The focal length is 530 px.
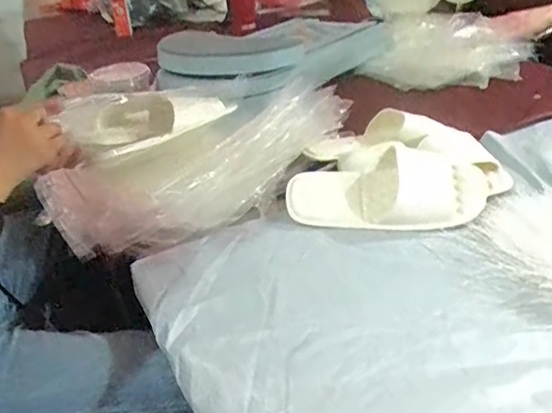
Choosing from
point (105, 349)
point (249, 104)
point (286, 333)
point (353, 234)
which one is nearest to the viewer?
point (286, 333)

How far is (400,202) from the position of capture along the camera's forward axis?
2.146 ft

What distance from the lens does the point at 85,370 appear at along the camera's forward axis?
58.5cm

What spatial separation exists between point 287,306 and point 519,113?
0.657 meters

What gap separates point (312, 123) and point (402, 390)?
1.493 feet

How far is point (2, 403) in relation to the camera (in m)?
0.555

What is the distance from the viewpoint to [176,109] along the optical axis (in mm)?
737

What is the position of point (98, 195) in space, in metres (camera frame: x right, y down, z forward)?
(-0.251, -0.016, 0.747)

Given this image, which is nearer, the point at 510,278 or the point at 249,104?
the point at 510,278

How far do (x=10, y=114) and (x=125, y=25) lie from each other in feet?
4.239

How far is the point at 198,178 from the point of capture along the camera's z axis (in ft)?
2.288

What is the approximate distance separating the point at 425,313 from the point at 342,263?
11.7 cm

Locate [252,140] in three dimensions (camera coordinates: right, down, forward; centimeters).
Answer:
(-3.4, -9.4, 75.3)

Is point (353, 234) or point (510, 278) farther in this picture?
point (353, 234)

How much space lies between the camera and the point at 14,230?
80.4 cm

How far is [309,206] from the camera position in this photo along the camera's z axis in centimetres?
70.8

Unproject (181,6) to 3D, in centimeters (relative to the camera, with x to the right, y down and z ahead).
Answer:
(-33.6, -71.4, 188.0)

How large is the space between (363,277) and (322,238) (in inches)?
4.17

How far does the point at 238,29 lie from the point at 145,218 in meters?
1.057

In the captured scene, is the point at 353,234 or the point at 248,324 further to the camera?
the point at 353,234

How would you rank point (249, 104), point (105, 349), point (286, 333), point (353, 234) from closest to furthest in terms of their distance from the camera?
point (286, 333)
point (105, 349)
point (353, 234)
point (249, 104)

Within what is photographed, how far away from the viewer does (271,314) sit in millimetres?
544

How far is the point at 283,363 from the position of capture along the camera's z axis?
19.40 inches
